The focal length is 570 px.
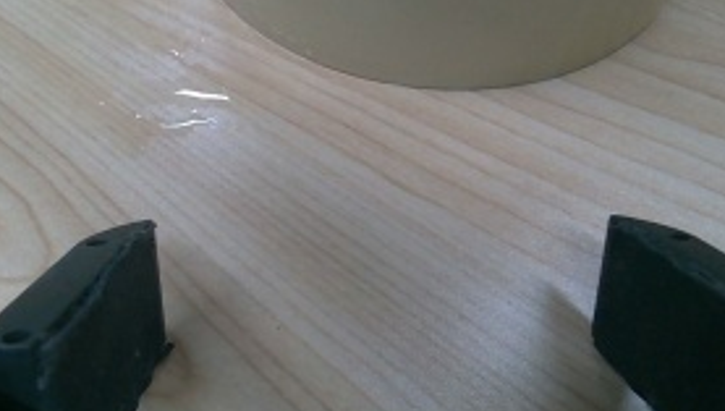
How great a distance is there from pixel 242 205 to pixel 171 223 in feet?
0.047

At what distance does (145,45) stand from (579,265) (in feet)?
0.357

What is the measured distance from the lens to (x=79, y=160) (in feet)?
0.385

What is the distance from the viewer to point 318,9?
11.8 centimetres

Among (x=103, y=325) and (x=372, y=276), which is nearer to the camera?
(x=103, y=325)

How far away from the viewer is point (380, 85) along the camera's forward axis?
131mm

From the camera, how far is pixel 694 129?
12.9cm

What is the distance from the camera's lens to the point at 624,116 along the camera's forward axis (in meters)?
0.130

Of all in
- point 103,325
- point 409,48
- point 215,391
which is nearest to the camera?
point 103,325

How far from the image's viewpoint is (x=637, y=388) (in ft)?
0.273

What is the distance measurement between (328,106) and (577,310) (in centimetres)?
6.6

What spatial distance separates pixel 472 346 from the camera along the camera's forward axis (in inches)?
4.02

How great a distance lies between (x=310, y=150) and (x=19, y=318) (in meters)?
0.072

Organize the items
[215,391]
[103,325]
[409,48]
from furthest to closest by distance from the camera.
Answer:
[409,48] → [215,391] → [103,325]

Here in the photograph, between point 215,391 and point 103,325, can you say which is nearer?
point 103,325

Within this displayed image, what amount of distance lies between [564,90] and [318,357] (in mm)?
82

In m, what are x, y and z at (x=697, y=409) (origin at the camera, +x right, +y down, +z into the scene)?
(0.041, 0.025, 0.071)

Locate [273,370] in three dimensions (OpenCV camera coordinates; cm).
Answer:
(-1.6, 2.9, 9.8)

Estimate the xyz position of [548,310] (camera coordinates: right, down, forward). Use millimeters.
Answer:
(34, 19, 106)

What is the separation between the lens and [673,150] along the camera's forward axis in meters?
0.126

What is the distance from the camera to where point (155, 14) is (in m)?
0.139

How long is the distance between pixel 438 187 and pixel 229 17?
0.069 m

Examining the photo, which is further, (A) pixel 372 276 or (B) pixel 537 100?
(B) pixel 537 100
